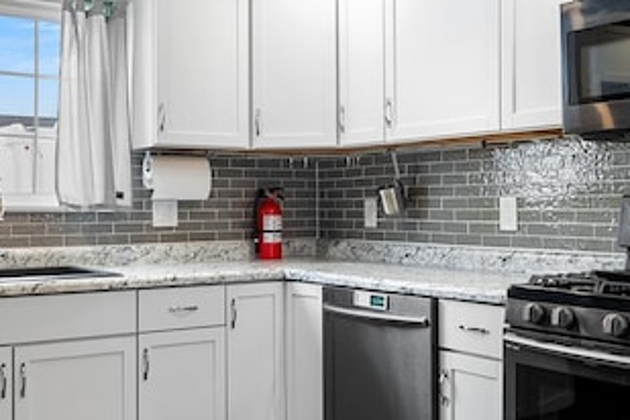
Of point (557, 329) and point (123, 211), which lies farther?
point (123, 211)

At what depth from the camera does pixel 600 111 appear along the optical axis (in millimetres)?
2625

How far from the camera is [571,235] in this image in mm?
3192

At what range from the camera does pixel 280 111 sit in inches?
151

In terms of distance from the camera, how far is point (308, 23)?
3.83 m

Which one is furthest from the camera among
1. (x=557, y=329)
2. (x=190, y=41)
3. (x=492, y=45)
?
(x=190, y=41)

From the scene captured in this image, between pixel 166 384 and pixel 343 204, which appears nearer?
pixel 166 384

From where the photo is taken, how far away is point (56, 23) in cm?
370

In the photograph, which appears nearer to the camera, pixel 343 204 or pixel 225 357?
pixel 225 357

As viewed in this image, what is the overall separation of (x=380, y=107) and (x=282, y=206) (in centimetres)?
93

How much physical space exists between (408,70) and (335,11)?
559 mm

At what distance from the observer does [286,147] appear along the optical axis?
3835 millimetres

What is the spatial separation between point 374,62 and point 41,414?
190 cm

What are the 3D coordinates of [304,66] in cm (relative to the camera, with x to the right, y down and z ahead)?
(-5, -63, 383)

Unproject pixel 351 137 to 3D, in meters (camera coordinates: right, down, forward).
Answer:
(0.15, -0.31, 3.73)

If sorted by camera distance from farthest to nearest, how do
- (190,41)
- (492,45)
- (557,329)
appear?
(190,41) → (492,45) → (557,329)

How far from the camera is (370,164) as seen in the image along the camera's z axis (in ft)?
13.7

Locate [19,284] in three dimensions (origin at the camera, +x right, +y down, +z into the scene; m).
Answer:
(-0.99, 0.25, 2.86)

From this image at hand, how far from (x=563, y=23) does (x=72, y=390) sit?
202 centimetres

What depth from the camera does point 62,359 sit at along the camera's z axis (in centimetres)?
295

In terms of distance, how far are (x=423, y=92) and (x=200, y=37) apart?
99 centimetres

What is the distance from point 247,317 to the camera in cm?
342

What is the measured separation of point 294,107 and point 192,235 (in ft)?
2.55
